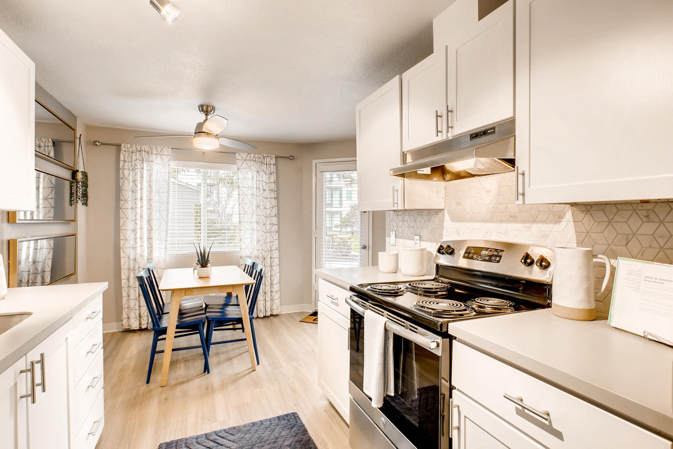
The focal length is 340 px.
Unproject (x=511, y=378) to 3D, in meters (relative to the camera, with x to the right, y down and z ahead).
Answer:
(0.50, 0.44, 0.98)

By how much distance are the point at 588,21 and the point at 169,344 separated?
324 cm

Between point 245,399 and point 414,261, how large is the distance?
1635 millimetres

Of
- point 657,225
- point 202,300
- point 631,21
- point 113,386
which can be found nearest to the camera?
point 631,21

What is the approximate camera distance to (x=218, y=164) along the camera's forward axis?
15.0 ft

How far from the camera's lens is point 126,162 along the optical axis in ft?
13.3

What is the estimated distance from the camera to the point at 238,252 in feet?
15.4

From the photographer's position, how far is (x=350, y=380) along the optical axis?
2.00 m

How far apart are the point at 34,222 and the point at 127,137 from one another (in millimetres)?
1878

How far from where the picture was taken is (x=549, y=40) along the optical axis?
48.4 inches

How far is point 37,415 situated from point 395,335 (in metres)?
1.41

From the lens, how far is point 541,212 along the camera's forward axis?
5.21 ft

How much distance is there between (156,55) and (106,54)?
0.33m

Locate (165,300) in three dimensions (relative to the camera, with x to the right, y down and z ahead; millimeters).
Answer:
(-2128, 940, 4242)

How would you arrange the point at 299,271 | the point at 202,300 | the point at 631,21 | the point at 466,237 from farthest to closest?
the point at 299,271
the point at 202,300
the point at 466,237
the point at 631,21

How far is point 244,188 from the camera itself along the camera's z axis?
466 centimetres

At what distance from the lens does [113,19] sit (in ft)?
6.18

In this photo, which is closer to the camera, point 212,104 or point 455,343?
point 455,343

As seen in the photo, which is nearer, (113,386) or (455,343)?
(455,343)

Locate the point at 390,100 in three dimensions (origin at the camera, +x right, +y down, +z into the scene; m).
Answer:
(0.35, -0.81, 2.23)

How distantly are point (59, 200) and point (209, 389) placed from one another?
2.19 meters

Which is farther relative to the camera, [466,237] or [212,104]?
[212,104]

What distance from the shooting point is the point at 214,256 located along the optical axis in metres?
4.57
